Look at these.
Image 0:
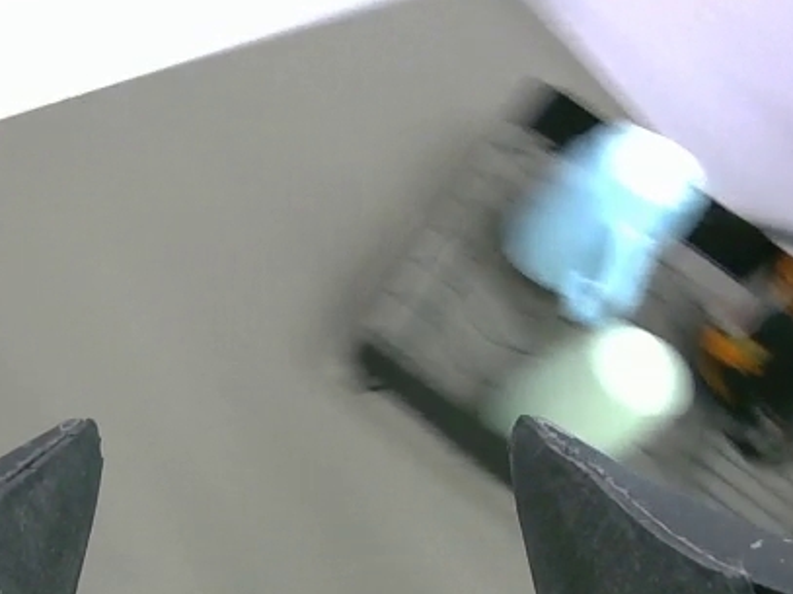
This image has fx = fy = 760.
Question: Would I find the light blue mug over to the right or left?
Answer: right

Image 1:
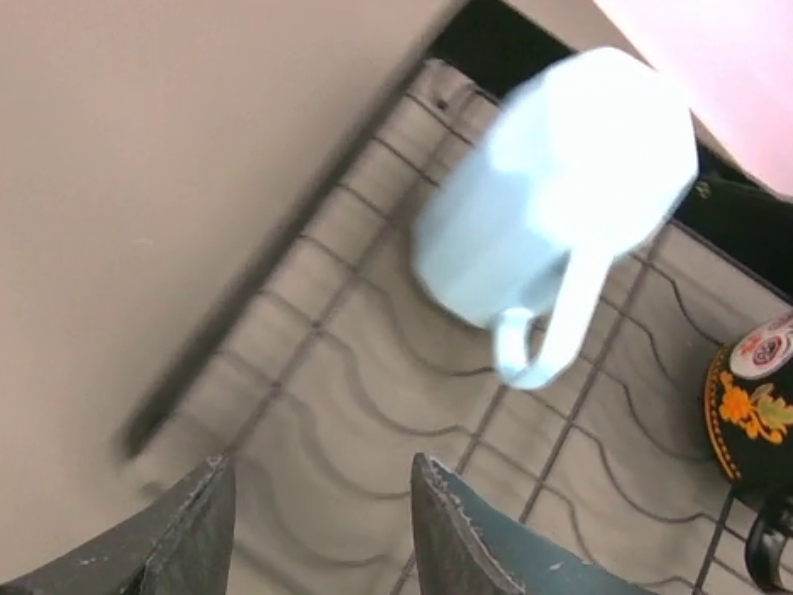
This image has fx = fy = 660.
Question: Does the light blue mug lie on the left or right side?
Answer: right

